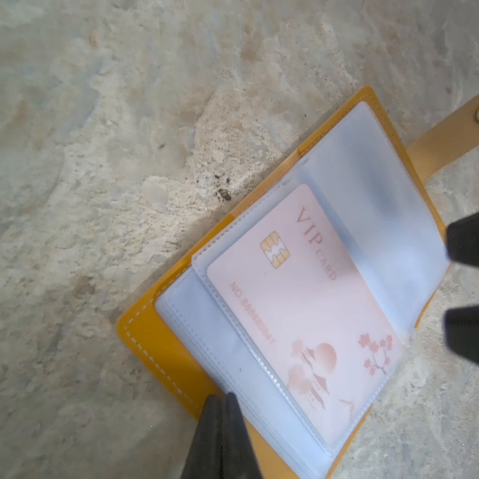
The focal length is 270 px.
- I need the length of the card. In centimeters, please. Return JSON.
- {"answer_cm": 9.2}
- depth of the card
In centimeters, please. Return JSON.
- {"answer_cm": 10.7}
